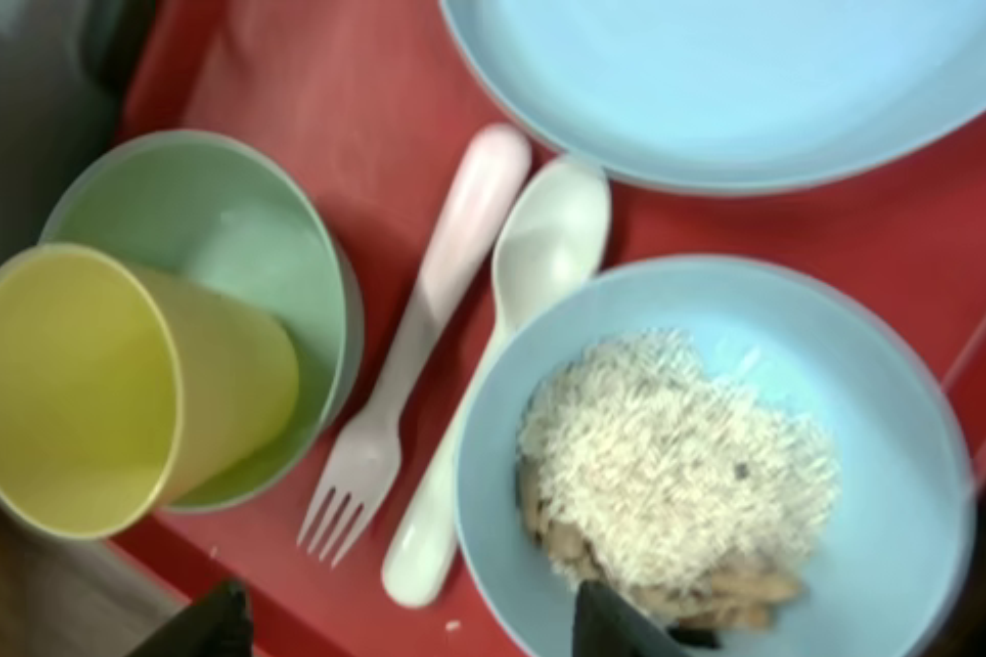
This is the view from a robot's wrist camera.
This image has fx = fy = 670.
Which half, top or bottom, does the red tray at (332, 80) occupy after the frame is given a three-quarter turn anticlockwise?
Top
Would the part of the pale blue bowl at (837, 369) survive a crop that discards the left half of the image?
Yes
